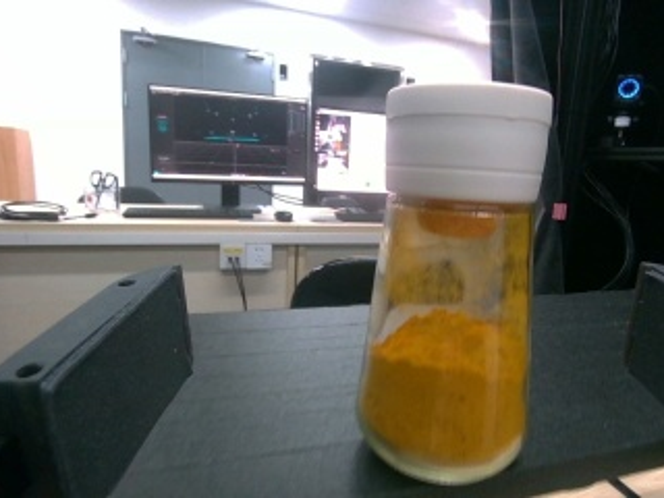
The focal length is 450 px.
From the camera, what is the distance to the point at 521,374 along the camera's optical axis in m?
0.164

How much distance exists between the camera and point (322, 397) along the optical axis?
0.219 metres

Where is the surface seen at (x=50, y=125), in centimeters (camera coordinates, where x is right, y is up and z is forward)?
(-190.6, 84.1, 318.7)

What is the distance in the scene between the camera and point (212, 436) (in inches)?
7.37

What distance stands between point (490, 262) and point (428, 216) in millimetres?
26

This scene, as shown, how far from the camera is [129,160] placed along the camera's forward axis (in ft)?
10.578

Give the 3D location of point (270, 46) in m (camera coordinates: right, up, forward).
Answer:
(-0.450, 1.508, 3.399)

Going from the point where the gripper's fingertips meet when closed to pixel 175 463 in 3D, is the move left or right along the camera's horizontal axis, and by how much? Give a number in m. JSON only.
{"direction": "left", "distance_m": 0.075}

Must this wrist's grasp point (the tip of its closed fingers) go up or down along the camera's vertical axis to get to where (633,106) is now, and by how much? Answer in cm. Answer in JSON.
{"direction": "up", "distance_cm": 45.4}

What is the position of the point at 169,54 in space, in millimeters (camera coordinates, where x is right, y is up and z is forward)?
(-1108, 1328, 3159)

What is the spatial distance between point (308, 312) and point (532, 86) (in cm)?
143.1

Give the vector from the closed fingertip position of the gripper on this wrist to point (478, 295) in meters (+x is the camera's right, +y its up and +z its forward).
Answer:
(0.033, -0.008, 0.038)

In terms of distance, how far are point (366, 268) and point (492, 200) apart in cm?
82.8

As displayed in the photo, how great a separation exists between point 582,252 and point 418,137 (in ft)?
5.257

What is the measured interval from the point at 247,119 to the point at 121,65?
76.28 inches

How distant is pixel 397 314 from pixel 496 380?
42 mm

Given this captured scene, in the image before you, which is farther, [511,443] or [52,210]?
[52,210]

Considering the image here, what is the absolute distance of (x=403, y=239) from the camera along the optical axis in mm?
160

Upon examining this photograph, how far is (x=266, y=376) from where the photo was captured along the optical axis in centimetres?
23.8

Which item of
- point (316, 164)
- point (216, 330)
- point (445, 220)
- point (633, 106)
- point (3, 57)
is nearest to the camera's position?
point (445, 220)

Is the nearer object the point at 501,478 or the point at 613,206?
the point at 501,478

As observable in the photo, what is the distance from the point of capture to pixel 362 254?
65.66 inches

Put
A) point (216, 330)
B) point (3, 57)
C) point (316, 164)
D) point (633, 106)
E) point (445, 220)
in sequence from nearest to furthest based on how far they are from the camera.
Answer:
1. point (445, 220)
2. point (216, 330)
3. point (633, 106)
4. point (316, 164)
5. point (3, 57)

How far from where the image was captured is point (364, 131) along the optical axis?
6.173ft

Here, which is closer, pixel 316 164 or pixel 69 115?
pixel 316 164

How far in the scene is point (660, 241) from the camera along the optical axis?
53.34 inches

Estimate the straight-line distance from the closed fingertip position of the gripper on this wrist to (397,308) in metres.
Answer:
0.053
